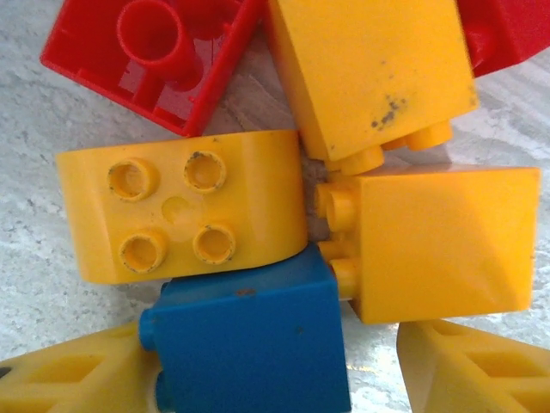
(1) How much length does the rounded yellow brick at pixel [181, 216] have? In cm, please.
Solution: 5.6 centimeters
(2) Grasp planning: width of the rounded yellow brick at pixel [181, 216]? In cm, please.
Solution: 3.0 centimeters
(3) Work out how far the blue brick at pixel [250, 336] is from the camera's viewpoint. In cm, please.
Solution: 6.5 centimeters
